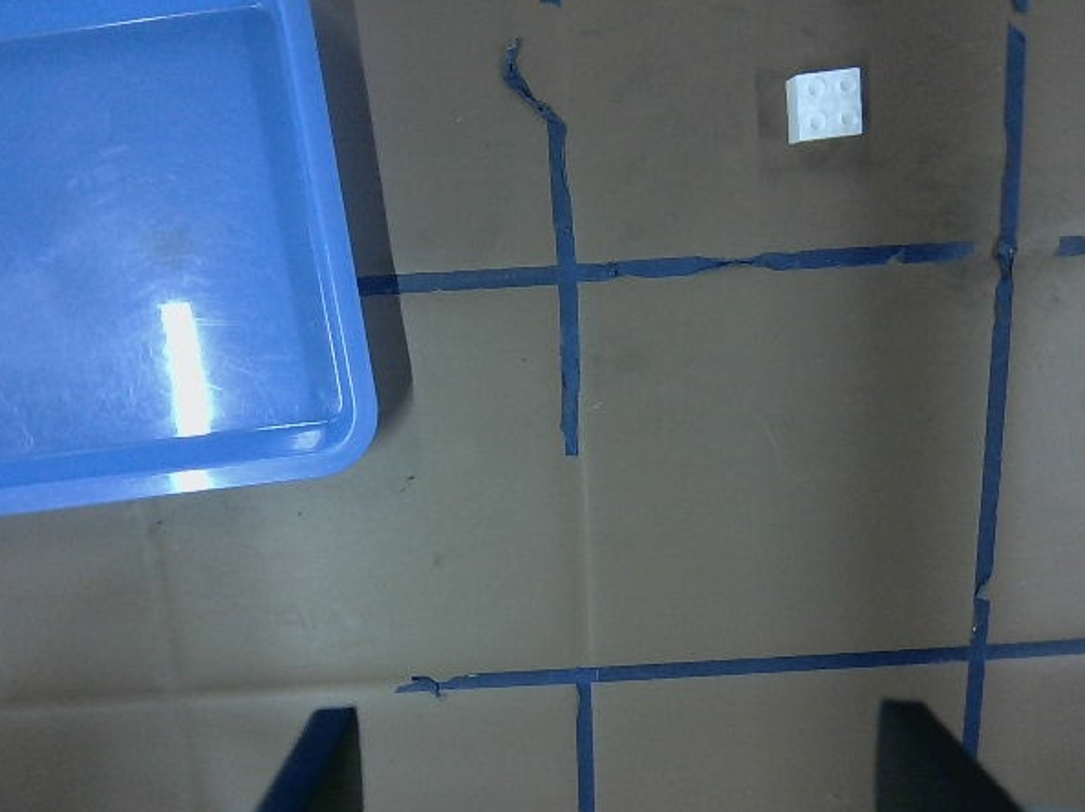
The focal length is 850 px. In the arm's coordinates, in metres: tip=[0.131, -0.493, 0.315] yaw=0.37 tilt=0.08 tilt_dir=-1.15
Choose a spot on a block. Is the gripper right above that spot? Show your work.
Block: at (826, 110)
Spot straight below the gripper: (571, 425)
Gap right in the picture ≈ 0.128 m
Gap up in the picture ≈ 0.164 m
Picture right, in the arm's axes = (cos(yaw), sin(yaw)) = (cos(0.37), sin(0.37)) = (0.932, 0.362)
Picture up, in the arm's axes = (-sin(yaw), cos(yaw)) = (-0.362, 0.932)
Move = gap right * picture right + gap up * picture up = 0.128 * (0.932, 0.362) + 0.164 * (-0.362, 0.932) = (0.060, 0.199) m
Goal = tip + move = (0.131, -0.493) + (0.060, 0.199) = (0.191, -0.294) m
Distance to move = sqrt(0.060^2 + 0.199^2) = 0.208 m
Lined up (within 0.02 m)? 0.208 >= 0.02, so no
